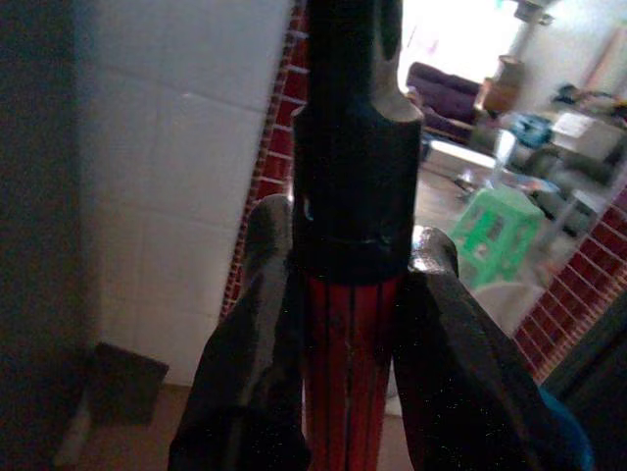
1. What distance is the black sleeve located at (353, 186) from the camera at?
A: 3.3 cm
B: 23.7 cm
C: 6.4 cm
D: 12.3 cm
C
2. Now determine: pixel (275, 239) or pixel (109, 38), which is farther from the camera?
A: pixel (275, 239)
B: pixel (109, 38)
B
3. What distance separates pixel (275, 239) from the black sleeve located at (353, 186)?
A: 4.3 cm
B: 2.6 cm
B
